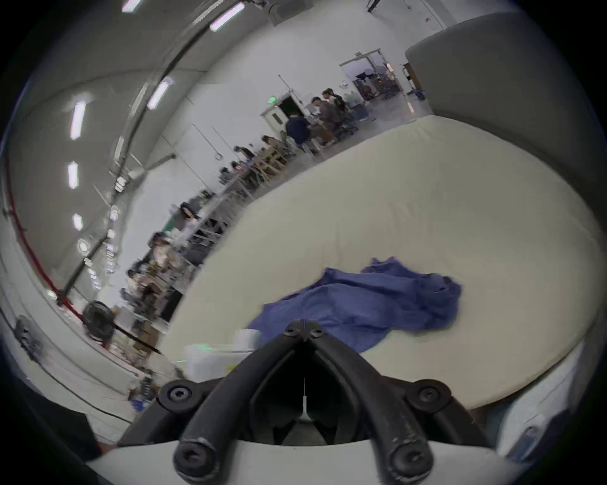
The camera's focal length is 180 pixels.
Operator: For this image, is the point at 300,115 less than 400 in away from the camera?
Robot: yes
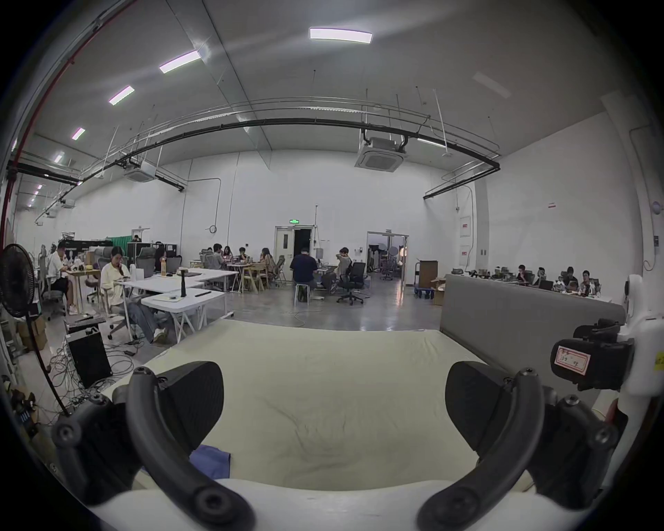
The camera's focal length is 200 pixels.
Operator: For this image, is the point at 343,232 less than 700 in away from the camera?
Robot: yes
